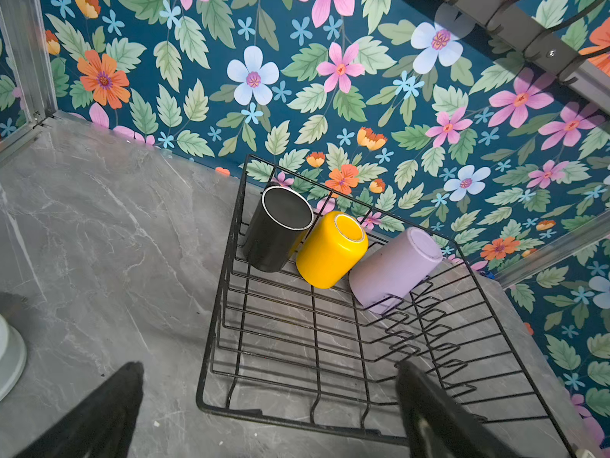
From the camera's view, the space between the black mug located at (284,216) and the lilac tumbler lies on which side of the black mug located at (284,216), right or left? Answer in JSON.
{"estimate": "right"}
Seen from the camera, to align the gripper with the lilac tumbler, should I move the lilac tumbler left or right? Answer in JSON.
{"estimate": "left"}
